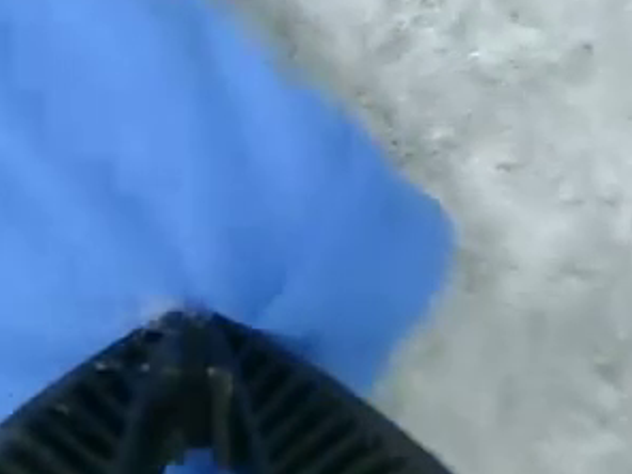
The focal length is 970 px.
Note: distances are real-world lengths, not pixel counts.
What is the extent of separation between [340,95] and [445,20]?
1.6 centimetres

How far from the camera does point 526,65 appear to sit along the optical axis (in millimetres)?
127

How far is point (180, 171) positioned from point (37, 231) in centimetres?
2.1

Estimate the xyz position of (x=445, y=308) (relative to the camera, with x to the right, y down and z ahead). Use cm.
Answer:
(1.9, 1.0, 14.1)

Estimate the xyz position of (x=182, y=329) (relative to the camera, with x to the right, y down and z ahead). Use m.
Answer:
(-0.017, 0.012, 0.126)

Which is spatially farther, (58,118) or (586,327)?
(586,327)

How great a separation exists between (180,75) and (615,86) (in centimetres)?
5.7

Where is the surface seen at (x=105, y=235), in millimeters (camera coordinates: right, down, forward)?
(-28, 0, 128)

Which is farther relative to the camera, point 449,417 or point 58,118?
point 449,417

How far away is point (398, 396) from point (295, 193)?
39 mm

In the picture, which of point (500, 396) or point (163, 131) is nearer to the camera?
point (163, 131)

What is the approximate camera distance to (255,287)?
0.429ft

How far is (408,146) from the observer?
0.429 feet

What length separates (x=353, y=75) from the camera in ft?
0.415

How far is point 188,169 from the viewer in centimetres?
12.5

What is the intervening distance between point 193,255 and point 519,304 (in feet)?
0.158

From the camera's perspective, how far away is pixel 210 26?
0.392 feet

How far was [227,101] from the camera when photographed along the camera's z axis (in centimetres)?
12.2

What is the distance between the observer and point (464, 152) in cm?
13.2

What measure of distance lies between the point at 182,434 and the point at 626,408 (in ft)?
0.232

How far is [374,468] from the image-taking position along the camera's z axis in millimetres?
103
